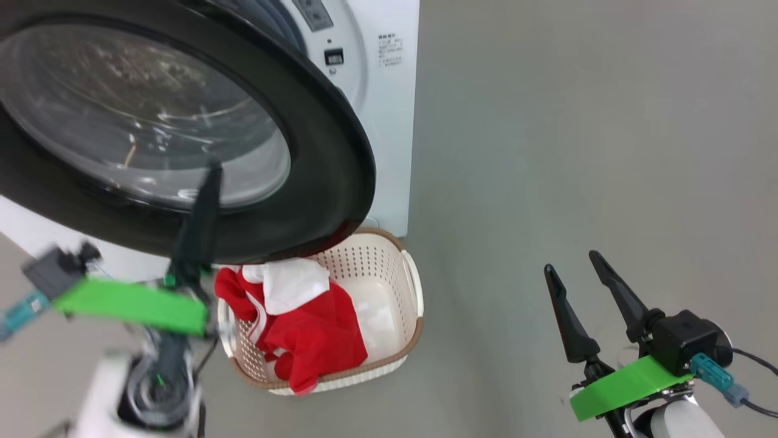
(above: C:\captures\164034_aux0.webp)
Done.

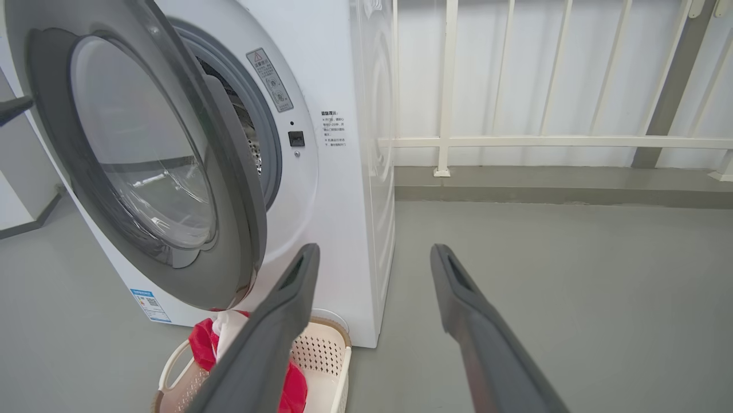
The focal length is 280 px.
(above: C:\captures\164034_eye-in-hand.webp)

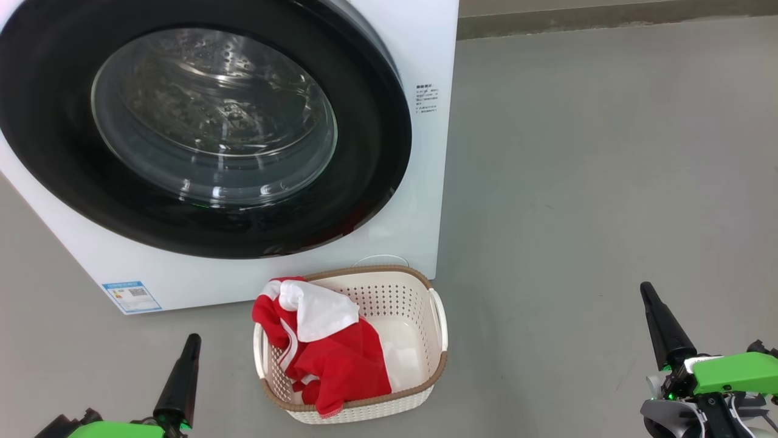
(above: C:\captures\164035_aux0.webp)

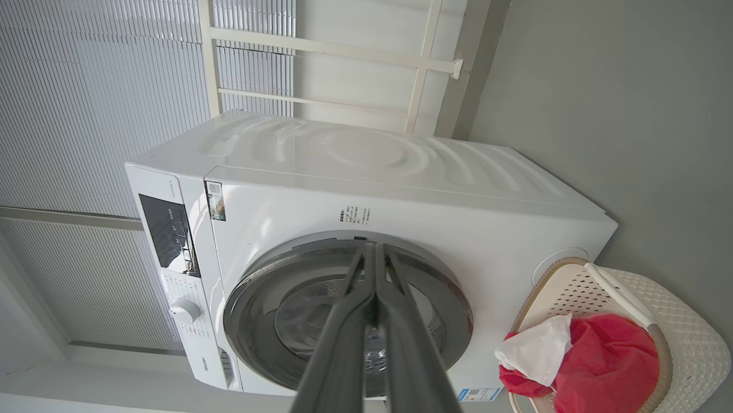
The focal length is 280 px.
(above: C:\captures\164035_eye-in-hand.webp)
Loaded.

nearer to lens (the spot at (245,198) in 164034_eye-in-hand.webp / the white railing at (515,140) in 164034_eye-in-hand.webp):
The spot at (245,198) in 164034_eye-in-hand.webp.
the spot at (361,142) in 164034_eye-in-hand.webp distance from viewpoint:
40 centimetres.
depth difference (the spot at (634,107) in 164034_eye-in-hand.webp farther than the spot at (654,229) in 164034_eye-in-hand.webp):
14 centimetres.
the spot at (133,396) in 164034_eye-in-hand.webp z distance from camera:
54 centimetres.
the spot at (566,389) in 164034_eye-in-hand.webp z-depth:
50 centimetres.
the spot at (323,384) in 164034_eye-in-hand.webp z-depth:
53 centimetres.
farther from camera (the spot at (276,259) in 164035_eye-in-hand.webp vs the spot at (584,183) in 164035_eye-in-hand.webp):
The spot at (584,183) in 164035_eye-in-hand.webp.
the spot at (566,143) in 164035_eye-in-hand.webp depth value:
64 centimetres.
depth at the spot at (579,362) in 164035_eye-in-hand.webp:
41 centimetres.
